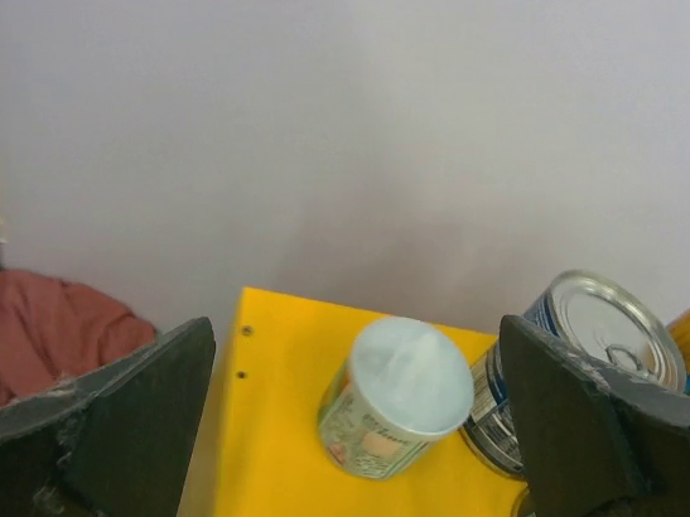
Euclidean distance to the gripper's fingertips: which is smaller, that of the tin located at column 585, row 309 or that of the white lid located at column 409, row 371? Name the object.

white lid

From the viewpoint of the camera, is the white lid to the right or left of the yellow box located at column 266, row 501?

right

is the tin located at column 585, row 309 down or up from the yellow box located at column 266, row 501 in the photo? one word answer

up

